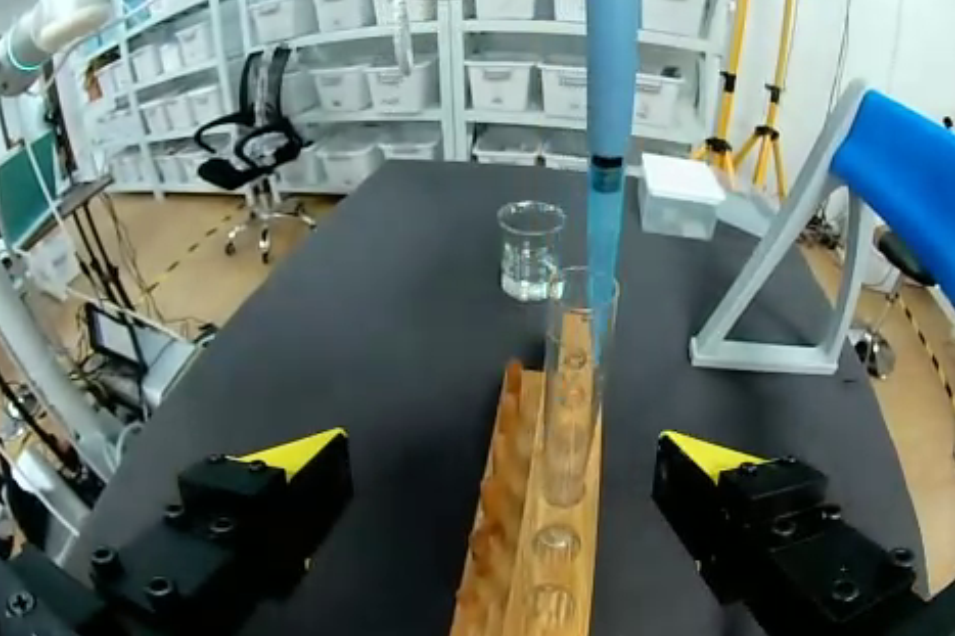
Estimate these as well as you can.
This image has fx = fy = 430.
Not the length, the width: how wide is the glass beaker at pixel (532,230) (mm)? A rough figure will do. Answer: roughly 50 mm
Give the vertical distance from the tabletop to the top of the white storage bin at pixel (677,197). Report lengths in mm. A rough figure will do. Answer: It reaches 65 mm.
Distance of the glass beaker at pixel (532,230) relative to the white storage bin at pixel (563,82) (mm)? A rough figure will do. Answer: roughly 1440 mm
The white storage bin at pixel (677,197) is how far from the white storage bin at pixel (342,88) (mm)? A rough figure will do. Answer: My estimate is 1846 mm.
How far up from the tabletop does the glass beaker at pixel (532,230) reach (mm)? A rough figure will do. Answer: It's 79 mm tall.
